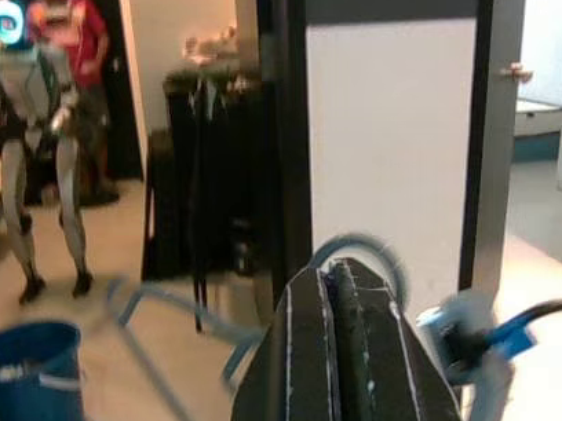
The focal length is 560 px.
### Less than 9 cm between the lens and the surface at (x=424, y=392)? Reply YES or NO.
YES.

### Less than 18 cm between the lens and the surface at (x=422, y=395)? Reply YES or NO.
YES.

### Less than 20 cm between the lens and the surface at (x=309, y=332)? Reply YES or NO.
YES.

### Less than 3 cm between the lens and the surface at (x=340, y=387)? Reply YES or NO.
NO.

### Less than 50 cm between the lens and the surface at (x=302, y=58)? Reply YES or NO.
NO.

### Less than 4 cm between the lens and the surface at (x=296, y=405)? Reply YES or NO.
NO.

